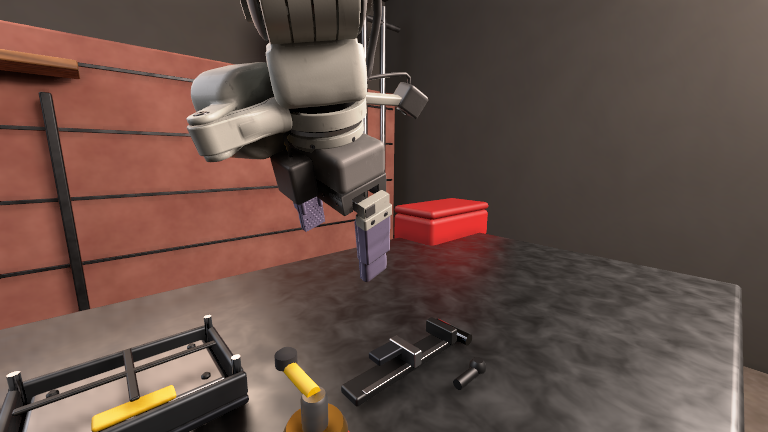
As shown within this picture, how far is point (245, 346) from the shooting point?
1.882 ft

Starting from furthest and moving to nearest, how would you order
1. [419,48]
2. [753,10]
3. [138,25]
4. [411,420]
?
[419,48] → [138,25] → [753,10] → [411,420]

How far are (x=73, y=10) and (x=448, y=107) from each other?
293.4 centimetres

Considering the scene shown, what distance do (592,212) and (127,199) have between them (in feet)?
10.714

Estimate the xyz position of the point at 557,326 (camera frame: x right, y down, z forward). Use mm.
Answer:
(357, 228, 649)

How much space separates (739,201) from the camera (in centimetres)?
182.4

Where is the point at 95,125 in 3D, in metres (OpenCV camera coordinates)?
(-1.744, -0.547, 1.904)

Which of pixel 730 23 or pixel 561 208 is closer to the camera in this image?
pixel 730 23

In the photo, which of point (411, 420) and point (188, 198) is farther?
point (188, 198)

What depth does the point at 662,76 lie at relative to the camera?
200.3cm

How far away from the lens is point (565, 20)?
2.361 metres

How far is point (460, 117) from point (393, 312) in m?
2.801

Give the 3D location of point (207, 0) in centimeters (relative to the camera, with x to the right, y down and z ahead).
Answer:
(-142.0, -173.3, 253.3)

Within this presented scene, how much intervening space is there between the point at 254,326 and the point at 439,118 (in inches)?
120.95

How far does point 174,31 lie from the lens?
242.0cm

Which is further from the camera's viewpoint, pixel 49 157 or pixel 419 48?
pixel 419 48

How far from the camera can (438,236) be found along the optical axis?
1247mm

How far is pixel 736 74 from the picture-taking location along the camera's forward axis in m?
1.775

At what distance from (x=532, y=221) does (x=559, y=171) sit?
0.468m

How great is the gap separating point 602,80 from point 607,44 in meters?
0.235

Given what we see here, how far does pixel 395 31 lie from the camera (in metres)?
3.327

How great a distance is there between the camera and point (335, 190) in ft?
0.794

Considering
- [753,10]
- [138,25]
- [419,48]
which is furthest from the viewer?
[419,48]
